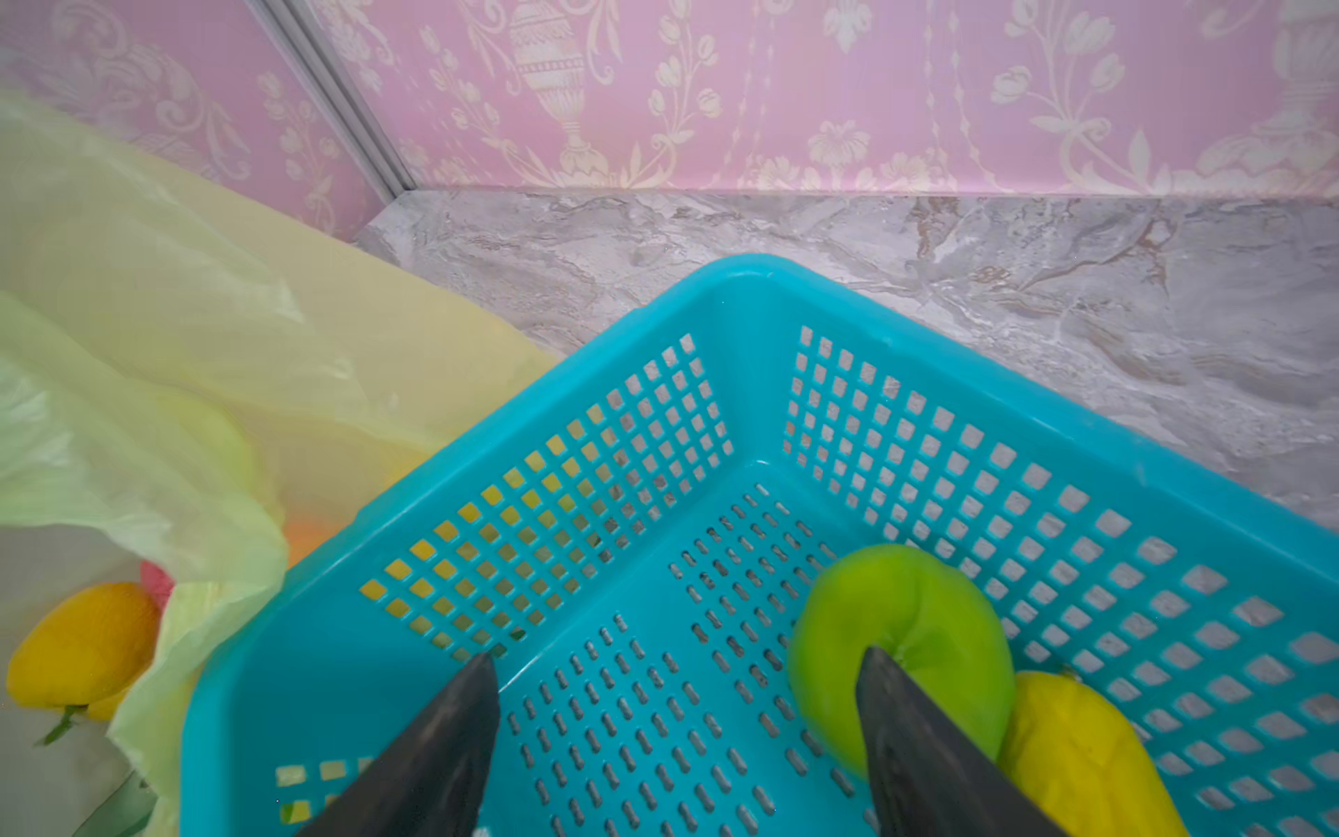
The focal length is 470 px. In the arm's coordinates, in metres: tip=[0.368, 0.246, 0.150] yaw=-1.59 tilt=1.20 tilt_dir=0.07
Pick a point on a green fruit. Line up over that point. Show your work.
Green fruit: at (913, 615)
Spot straight below the gripper: (740, 762)
Offset right in the picture ≈ 0.066 m
Offset up in the picture ≈ 0.026 m
Picture right, in the arm's axes = (cos(yaw), sin(yaw)) = (cos(-1.59), sin(-1.59)) = (-0.019, -1.000)
Picture up, in the arm's axes = (-sin(yaw), cos(yaw)) = (1.000, -0.019)
Move = offset right · picture right + offset up · picture up = 0.066 · (-0.019, -1.000) + 0.026 · (1.000, -0.019) = (0.025, -0.066) m
Goal = tip + move = (0.368, 0.246) + (0.025, -0.066) = (0.393, 0.180) m
Length of the move = √(0.025² + (-0.066)²) = 0.071 m
Lined up already (within 0.02 m)? 0.071 ≥ 0.02, so no
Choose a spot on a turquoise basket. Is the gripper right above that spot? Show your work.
Turquoise basket: at (759, 270)
Spot straight below the gripper: (740, 762)
Offset right in the picture ≈ 0.038 m
Offset up in the picture ≈ 0.158 m
Picture right, in the arm's axes = (cos(yaw), sin(yaw)) = (cos(-1.59), sin(-1.59)) = (-0.019, -1.000)
Picture up, in the arm's axes = (-sin(yaw), cos(yaw)) = (1.000, -0.019)
Move = offset right · picture right + offset up · picture up = 0.038 · (-0.019, -1.000) + 0.158 · (1.000, -0.019) = (0.157, -0.041) m
Goal = tip + move = (0.368, 0.246) + (0.157, -0.041) = (0.525, 0.205) m
Length of the move = √(0.157² + (-0.041)²) = 0.162 m
Lined up (within 0.02 m)? 0.162 ≥ 0.02, so no
